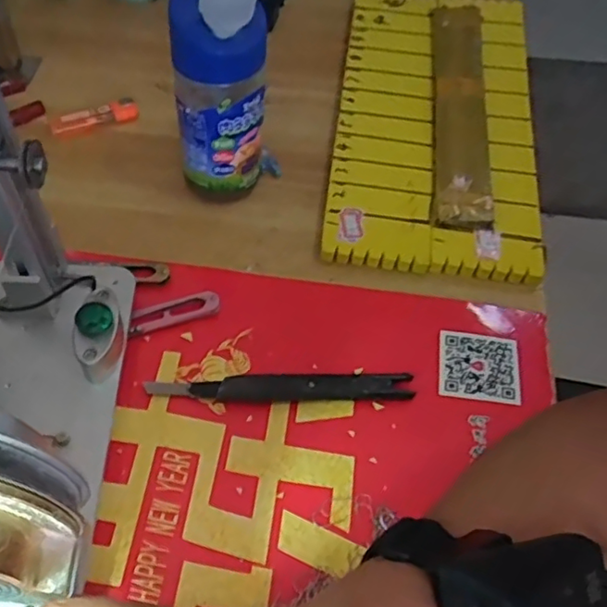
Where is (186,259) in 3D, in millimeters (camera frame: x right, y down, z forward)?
(-94, -35, 484)

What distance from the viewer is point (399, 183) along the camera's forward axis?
1.728ft

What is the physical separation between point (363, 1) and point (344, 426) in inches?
18.30

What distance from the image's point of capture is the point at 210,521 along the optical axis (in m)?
0.354

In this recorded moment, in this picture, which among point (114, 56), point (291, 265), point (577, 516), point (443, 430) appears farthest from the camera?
point (114, 56)

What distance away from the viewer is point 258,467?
37.9cm

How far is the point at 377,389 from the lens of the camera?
16.17 inches

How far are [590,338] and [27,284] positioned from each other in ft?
4.820

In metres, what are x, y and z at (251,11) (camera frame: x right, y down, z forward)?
(-0.035, -0.183, 0.403)

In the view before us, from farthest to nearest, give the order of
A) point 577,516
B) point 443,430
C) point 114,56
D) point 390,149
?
point 114,56, point 390,149, point 443,430, point 577,516

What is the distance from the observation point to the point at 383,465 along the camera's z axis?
1.276ft

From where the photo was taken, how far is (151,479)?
0.362 m

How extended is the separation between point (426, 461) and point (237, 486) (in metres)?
0.121

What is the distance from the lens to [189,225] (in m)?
0.497

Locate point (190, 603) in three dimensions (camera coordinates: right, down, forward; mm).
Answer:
(-63, 170, 325)

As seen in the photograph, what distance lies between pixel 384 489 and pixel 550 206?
4.084 feet

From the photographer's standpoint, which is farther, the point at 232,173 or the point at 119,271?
the point at 232,173

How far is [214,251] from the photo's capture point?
489 millimetres

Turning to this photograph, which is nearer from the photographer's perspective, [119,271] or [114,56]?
[119,271]

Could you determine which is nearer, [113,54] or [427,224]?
[427,224]

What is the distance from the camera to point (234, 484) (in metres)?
0.370

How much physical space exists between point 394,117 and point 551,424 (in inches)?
13.35

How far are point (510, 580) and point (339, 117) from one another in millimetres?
440
